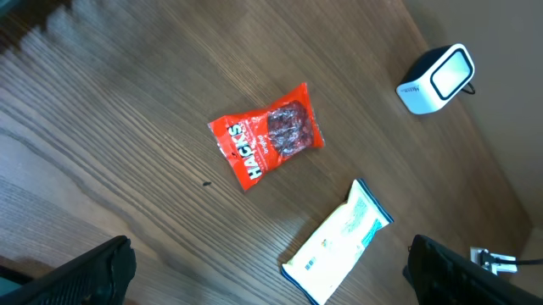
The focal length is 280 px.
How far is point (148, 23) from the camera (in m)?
0.36
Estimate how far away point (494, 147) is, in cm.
74.0
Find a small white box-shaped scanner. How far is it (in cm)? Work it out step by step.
Location: (439, 74)
Endpoints: (418, 59), (453, 95)
Size in pixels = √((453 - 418)² + (95 - 59)²) = 50 px
Physical size ≈ 9.9 cm
Depth = focal length × physical size / size in pixels = 280 × 9.9 / 50 = 55.4 cm
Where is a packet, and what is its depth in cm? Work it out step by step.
Location: (263, 135)
Endpoints: (226, 157), (313, 113)
Size in pixels = √((313 - 226)² + (157 - 113)²) = 97 px
Physical size ≈ 15.5 cm
Depth = focal length × physical size / size in pixels = 280 × 15.5 / 97 = 44.7 cm
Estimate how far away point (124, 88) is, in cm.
35.2
